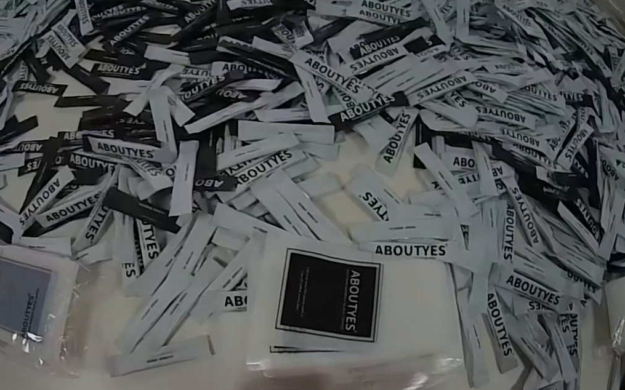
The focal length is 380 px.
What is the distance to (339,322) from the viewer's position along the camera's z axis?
14.77 inches

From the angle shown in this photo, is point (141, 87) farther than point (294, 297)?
Yes

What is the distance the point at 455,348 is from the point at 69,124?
0.596 m

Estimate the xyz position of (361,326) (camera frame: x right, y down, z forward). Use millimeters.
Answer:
(53, 136, 375)

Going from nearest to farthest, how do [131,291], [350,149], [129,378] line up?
[129,378] → [131,291] → [350,149]

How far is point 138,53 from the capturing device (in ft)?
1.744

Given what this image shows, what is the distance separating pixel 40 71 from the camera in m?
0.512

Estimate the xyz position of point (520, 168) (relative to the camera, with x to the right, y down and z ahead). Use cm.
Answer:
(30.3, -4.0, 48.7)

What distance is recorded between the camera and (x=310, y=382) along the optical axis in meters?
0.350

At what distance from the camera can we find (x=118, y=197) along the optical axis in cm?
39.9

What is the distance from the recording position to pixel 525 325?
1.321 feet

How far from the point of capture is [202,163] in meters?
0.433

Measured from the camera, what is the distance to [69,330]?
33.1cm

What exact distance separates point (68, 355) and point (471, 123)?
1.904 feet

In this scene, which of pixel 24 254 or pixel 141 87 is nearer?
pixel 24 254

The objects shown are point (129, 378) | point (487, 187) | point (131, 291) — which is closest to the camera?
point (129, 378)

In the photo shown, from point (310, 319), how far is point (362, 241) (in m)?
0.118

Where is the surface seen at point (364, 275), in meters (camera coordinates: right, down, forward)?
(0.057, 0.086, 0.400)

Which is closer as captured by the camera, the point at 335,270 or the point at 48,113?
the point at 335,270

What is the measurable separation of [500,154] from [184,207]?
0.422 metres

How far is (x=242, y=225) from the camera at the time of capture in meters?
0.409

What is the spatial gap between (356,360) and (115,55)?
567 millimetres

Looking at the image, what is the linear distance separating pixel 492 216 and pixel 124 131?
503mm
